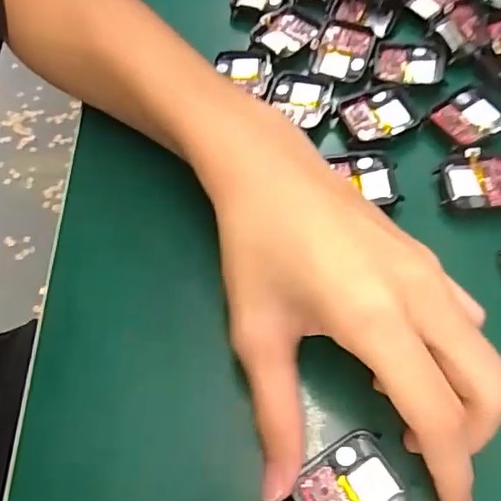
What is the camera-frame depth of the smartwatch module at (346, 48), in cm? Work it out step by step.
Edges: (351, 23), (333, 81)
Real size across the line of sight ≈ 3.8 cm
Size in pixels = √((351 − 333)² + (81 − 23)²) = 61 px
Focal length ≈ 530 px
Depth = focal length × real size / size in pixels = 530 × 3.8 / 61 = 33.0 cm
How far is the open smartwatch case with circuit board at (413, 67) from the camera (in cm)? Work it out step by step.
Edges: (372, 64), (445, 65)
Real size across the line of sight ≈ 4.6 cm
Size in pixels = √((445 − 372)² + (65 − 64)²) = 73 px
Depth = focal length × real size / size in pixels = 530 × 4.6 / 73 = 33.4 cm
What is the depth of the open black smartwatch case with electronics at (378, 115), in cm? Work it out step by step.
Edges: (346, 130), (407, 100)
Real size across the line of sight ≈ 4.1 cm
Size in pixels = √((407 − 346)² + (130 − 100)²) = 68 px
Depth = focal length × real size / size in pixels = 530 × 4.1 / 68 = 32.0 cm
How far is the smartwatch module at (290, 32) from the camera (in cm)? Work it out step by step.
Edges: (259, 19), (311, 48)
Real size across the line of sight ≈ 3.9 cm
Size in pixels = √((311 − 259)² + (48 − 19)²) = 60 px
Depth = focal length × real size / size in pixels = 530 × 3.9 / 60 = 34.5 cm
